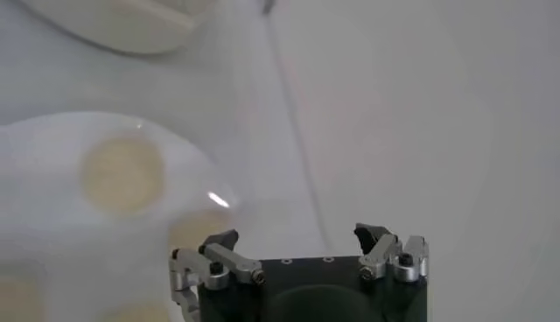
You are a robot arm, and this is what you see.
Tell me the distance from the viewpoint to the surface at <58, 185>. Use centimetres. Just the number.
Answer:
27.3
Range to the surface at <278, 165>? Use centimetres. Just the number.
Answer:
55.7
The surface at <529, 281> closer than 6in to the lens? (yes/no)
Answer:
No.
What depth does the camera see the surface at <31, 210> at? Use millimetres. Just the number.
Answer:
253
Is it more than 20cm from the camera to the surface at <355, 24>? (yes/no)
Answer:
Yes.
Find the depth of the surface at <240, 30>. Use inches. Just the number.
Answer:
23.6
